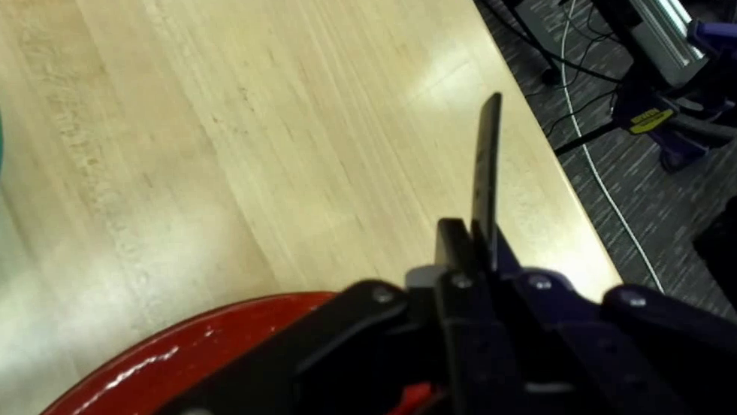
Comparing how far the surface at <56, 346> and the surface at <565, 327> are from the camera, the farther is the surface at <56, 346>.
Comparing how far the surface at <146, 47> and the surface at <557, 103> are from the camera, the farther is the surface at <557, 103>.
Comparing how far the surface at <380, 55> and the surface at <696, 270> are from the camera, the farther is the surface at <696, 270>.
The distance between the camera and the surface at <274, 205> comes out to 24.5 cm.
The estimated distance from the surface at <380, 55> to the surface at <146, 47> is 11.5 cm.
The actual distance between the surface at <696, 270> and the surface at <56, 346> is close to 195.9 cm.
